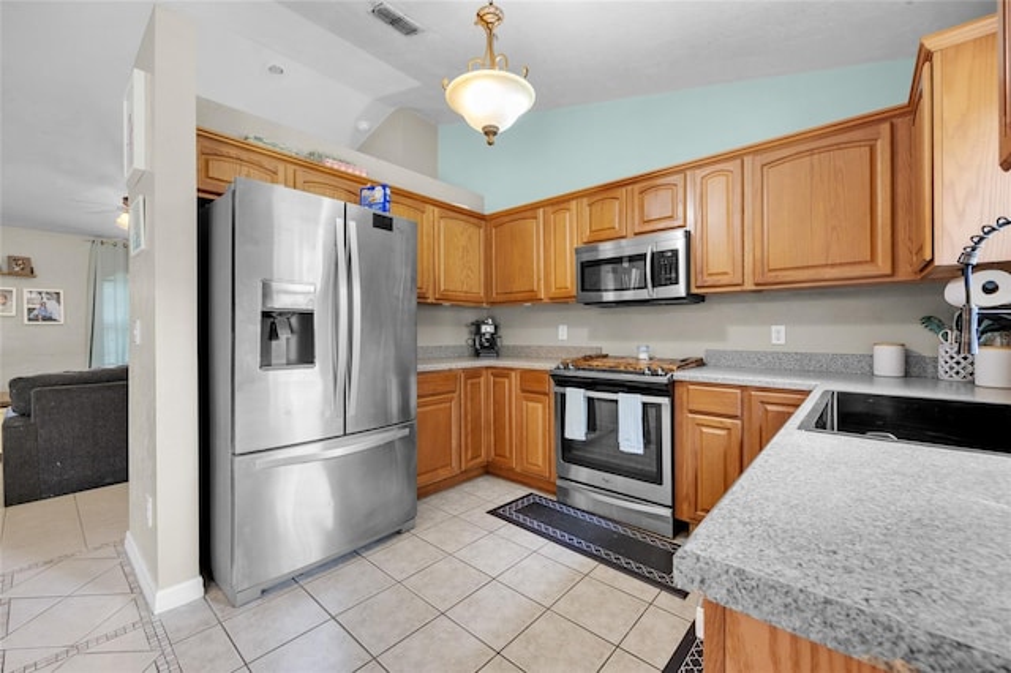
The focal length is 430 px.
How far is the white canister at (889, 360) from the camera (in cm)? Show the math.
Edges: (889, 342), (889, 377)
True size ≈ 18.1 cm
Size in the image = 377 - 342 = 35 px
Distance = focal length × true size / size in the image = 430 × 18.1 / 35 = 222.4 cm
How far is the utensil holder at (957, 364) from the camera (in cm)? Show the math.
Edges: (953, 343), (953, 381)
True size ≈ 18.5 cm
Size in the image = 381 - 343 = 38 px
Distance = focal length × true size / size in the image = 430 × 18.5 / 38 = 209.3 cm
